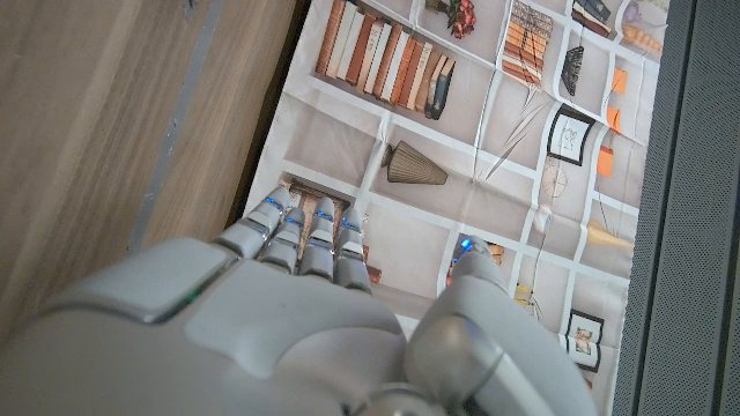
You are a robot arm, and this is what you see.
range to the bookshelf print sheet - 22 inches
